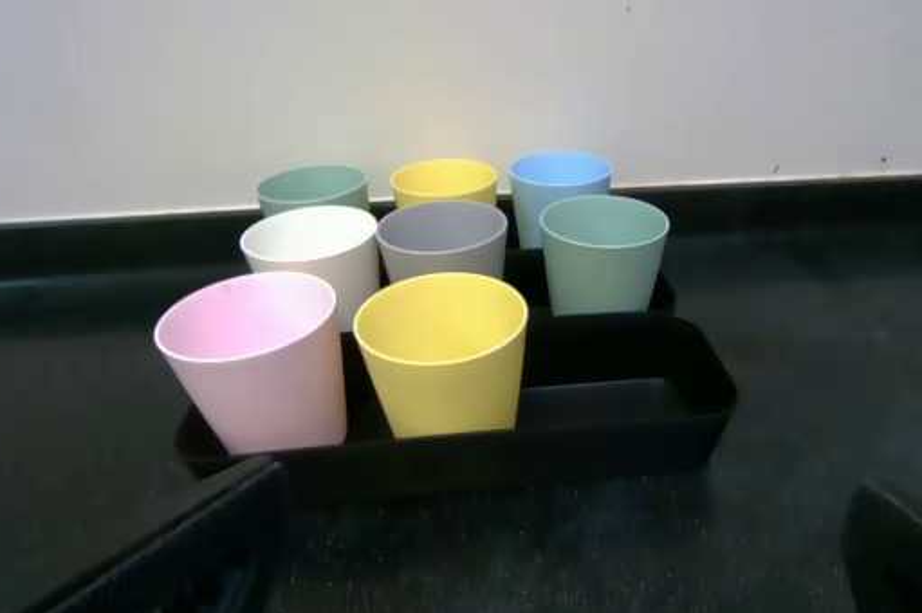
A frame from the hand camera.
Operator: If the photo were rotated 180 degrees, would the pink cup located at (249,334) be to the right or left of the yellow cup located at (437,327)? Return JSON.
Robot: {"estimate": "right"}
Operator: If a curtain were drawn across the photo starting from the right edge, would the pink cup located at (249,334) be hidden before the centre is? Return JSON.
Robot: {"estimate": "no"}
